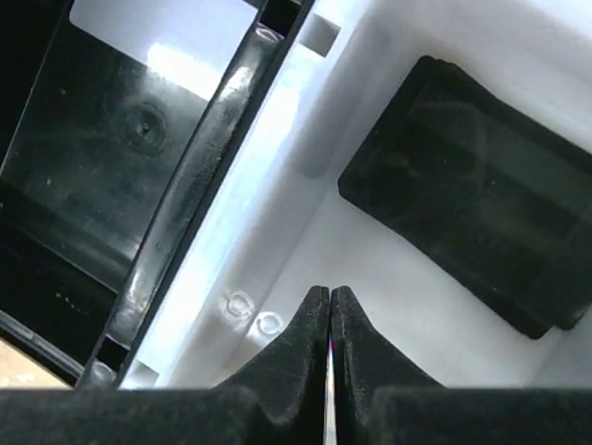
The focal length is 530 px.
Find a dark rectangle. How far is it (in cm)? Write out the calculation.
Location: (517, 212)
Edge pixels: (447, 272), (544, 127)
Apparent size = √((544 - 447)² + (272 - 127)²) = 174 px
Actual size ≈ 5.8 cm
Distance from the camera = focal length × actual size / apparent size = 530 × 5.8 / 174 = 17.7 cm
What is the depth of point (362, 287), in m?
0.20
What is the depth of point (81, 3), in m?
0.20
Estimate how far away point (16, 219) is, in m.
0.22
